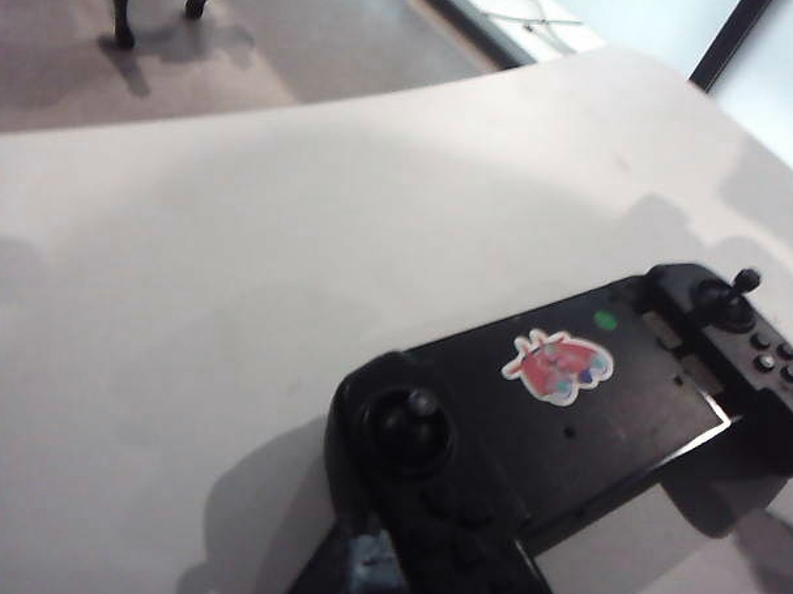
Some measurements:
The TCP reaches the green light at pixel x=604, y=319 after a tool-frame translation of 93 millimetres to the right, 57 millimetres down and 165 millimetres forward.
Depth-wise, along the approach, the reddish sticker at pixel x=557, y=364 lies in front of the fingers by 135 millimetres.
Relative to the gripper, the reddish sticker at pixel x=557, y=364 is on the right.
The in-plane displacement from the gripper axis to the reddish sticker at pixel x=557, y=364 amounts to 67 millimetres to the right and 61 millimetres down.
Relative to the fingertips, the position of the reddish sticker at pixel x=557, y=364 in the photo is higher.
